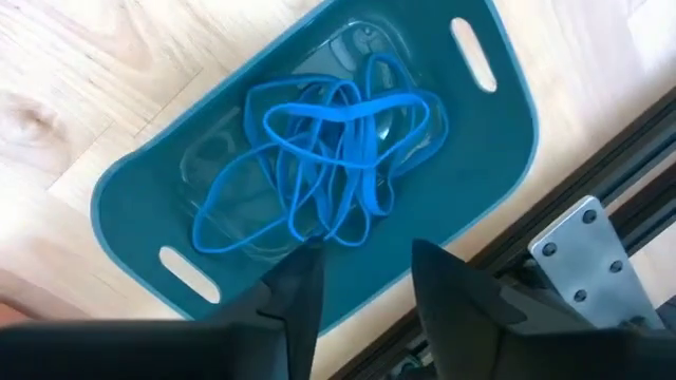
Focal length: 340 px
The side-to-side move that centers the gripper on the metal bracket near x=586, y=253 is 14.7 centimetres to the right.
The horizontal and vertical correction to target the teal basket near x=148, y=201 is 8.9 centimetres to the left and 0.3 centimetres up.
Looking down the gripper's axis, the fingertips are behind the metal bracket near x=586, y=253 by 9.4 centimetres.
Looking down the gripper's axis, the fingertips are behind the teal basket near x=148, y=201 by 3.3 centimetres.
